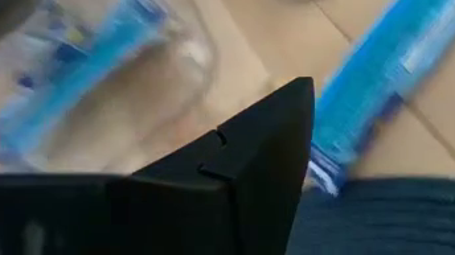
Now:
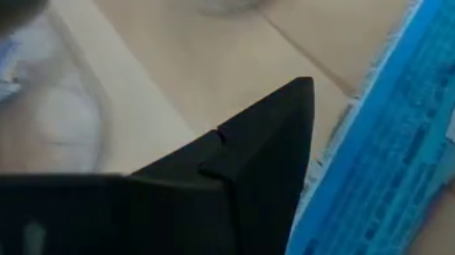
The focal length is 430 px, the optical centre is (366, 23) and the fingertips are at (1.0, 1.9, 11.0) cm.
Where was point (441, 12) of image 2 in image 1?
out of view
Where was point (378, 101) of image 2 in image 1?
[368, 46]
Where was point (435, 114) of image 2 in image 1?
[398, 52]
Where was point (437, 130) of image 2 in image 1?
[397, 60]
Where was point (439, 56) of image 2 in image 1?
[407, 22]
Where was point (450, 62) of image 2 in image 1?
[411, 24]
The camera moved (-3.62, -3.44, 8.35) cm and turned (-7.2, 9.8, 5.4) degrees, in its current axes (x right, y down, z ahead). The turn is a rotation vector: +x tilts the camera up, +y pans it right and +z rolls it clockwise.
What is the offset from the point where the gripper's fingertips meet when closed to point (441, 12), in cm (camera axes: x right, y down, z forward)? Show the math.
Same point in image 1: out of view, so can't triangulate
Estimated depth ≈ 12.1 cm
Right of the camera = (x − centre x) × depth / focal length = (441 − 366) × 12.1 / 430 = 2.1 cm
Down from the camera = (y − centre y) × depth / focal length = (12 − 23) × 12.1 / 430 = -0.3 cm
Offset = (right, down, depth) − fingertips = (2.1, -0.3, 12.1) − (1.0, 1.9, 11.0) = (1.1, -2.2, 1.1) cm
Would closing now pinch that exact spot? no
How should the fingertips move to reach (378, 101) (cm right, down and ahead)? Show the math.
Same point in image 1: (368, 46)
Lens distortion: small
With the camera's turn undone = (368, 46) rotated by (7.2, -9.8, -5.4) degrees = (293, -5)
Shift in y = -5 − 101 = -106 px
Pixels from centre = -5 − 23 = -28 px
Depth = (focal length × move down − pixels from centre × move ahead) / shift = (430 × (-3.44) − (-28) × 8.35) / (-106) = (-1479.2 − (-233.8)) / (-106) = -1245.4 / (-106) = 11.7 cm
Right of the camera = (x − centre x) × depth / focal length = (378 − 366) × 11.7 / 430 = 0.3 cm
Down from the camera = (y − centre y) × depth / focal length = (101 − 23) × 11.7 / 430 = 2.1 cm
Offset = (right, down, depth) − fingertips = (0.3, 2.1, 11.7) − (1.0, 1.9, 11.0) = (-0.7, 0.2, 0.7) cm
Would closing now pinch that exact spot? maybe
